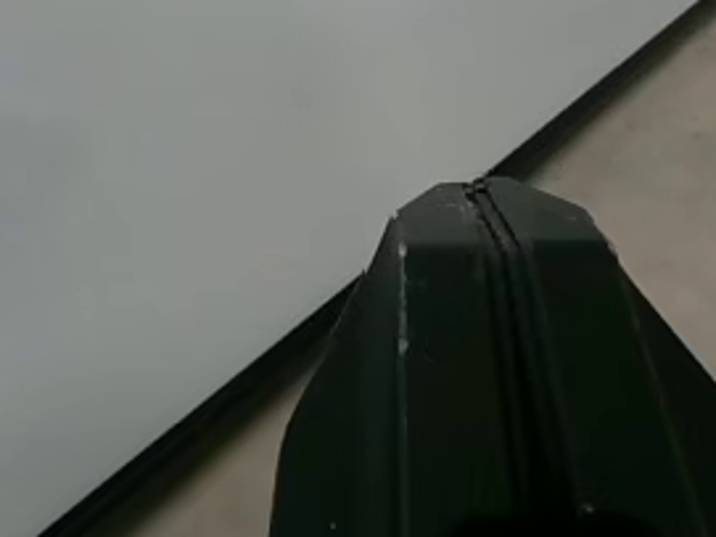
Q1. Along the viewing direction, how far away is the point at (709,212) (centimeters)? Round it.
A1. 18 cm.

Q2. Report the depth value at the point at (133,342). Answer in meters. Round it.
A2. 0.13 m.

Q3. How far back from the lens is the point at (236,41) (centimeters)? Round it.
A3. 13 cm.

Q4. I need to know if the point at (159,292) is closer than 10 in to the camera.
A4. Yes.

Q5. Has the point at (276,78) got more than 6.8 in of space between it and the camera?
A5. No.

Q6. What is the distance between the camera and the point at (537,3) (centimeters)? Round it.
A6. 17 cm.

